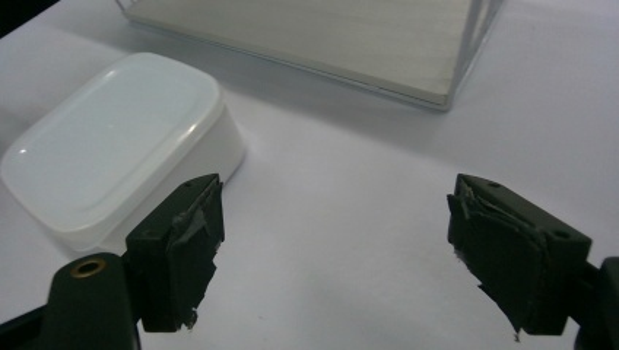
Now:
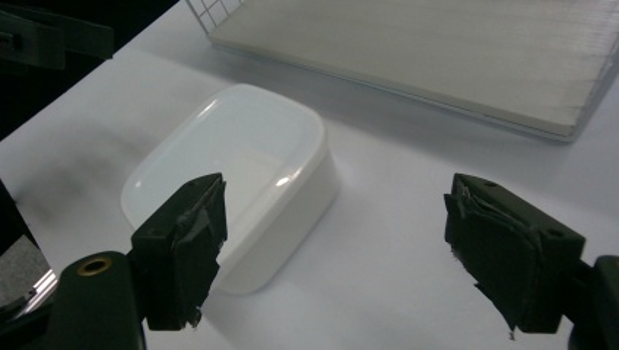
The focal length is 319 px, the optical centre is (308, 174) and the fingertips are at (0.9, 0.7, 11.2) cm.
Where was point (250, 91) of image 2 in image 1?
[151, 58]
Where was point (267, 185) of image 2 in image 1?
[159, 145]
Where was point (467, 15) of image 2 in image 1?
out of view
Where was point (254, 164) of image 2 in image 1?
[149, 125]
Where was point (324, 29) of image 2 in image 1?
[239, 9]
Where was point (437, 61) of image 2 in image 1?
[337, 39]
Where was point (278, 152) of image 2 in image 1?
[173, 114]
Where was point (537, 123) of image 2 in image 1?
[419, 93]
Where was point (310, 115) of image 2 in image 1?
[206, 79]
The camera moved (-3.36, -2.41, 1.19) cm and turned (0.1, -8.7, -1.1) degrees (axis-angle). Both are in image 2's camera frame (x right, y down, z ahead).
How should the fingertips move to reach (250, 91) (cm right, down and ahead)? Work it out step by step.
In image 1: (151, 58)
Lens distortion: small
With the camera's turn undone = (151, 58) rotated by (-0.1, 8.7, 1.1) degrees = (210, 63)
Shift in x = 210 - 250 = -40 px
Pixels from centre = 210 - 308 = -98 px
Depth = (focal length · move right - pixels from centre · move ahead) / shift = (319 · (-3.36) - (-98) · 1.19) / (-40) = (-1071.84 - (-116.62)) / (-40) = -955.22 / (-40) = 23.9 cm
Right of the camera = (x - centre x) · depth / focal length = (250 - 308) · 23.9 / 319 = -4.3 cm
Down from the camera = (y - centre y) · depth / focal length = (91 - 174) · 23.9 / 319 = -6.2 cm
From the fingertips = (right, down, depth) - fingertips = (-4.3, -6.2, 23.9) - (0.9, 0.7, 11.2) = (-5.2, -6.9, 12.7) cm
Between the fingers? no
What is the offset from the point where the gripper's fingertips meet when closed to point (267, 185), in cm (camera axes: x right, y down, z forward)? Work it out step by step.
In image 1: (159, 145)
Lens distortion: small
With the camera's turn undone = (159, 145) rotated by (-0.1, 8.7, 1.1) degrees = (215, 145)
Shift in x = 215 - 267 = -52 px
Pixels from centre = 215 - 308 = -93 px
Depth = (focal length · move right - pixels from centre · move ahead) / shift = (319 · (-3.36) - (-93) · 1.19) / (-52) = (-1071.84 - (-110.67)) / (-52) = -961.17 / (-52) = 18.5 cm
Right of the camera = (x - centre x) · depth / focal length = (267 - 308) · 18.5 / 319 = -2.4 cm
Down from the camera = (y - centre y) · depth / focal length = (185 - 174) · 18.5 / 319 = 0.6 cm
From the fingertips = (right, down, depth) - fingertips = (-2.4, 0.6, 18.5) - (0.9, 0.7, 11.2) = (-3.3, -0.1, 7.3) cm
Between the fingers? no
